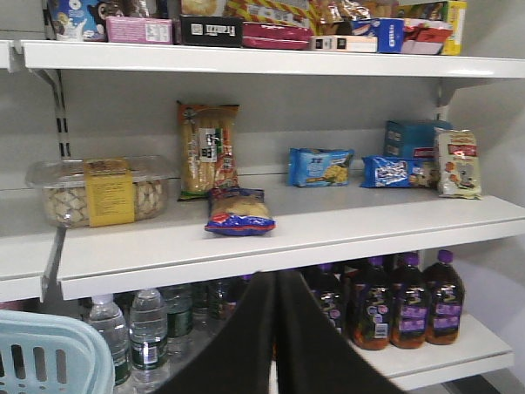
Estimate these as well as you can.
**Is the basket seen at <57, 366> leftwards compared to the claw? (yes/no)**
Yes.

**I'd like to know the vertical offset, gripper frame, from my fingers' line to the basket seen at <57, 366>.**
Down 18.7 centimeters.

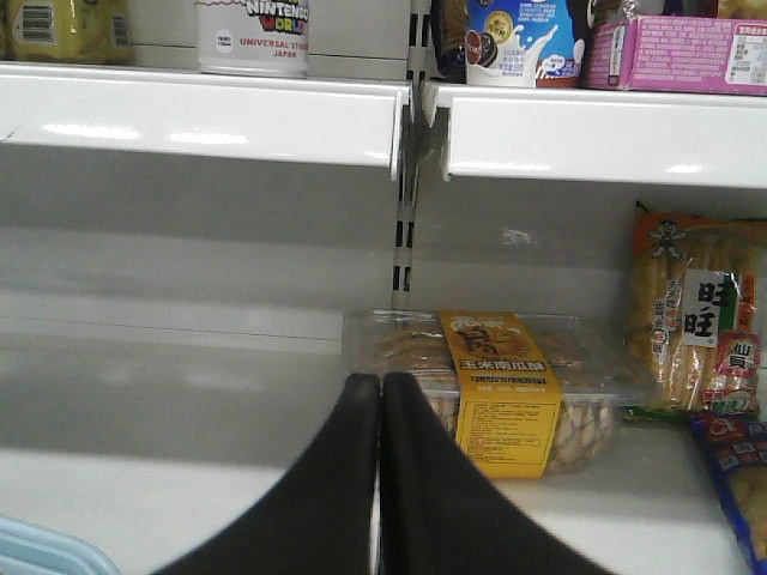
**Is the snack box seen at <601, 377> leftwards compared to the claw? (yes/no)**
No.

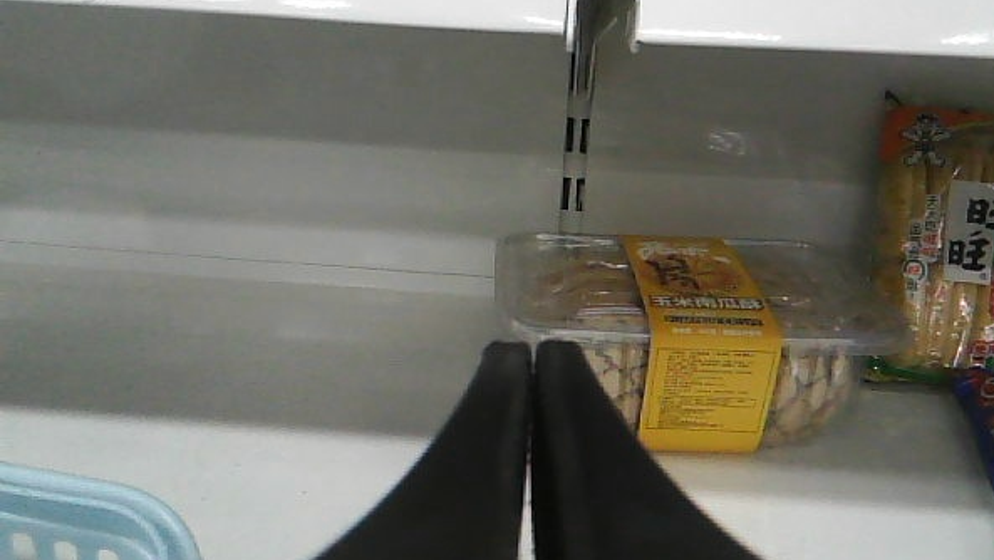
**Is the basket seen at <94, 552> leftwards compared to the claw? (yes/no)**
Yes.

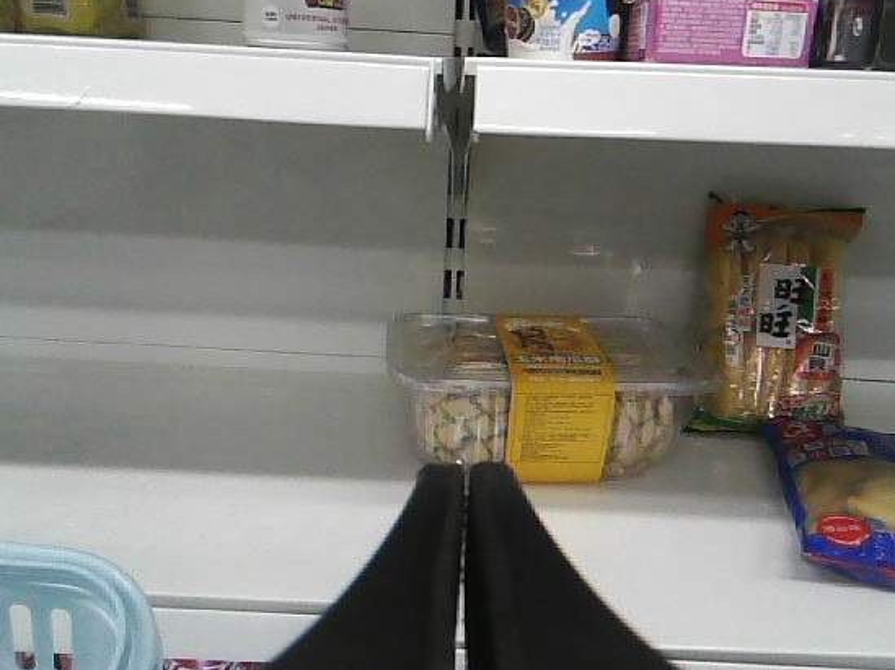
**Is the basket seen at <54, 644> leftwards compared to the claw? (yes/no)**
Yes.

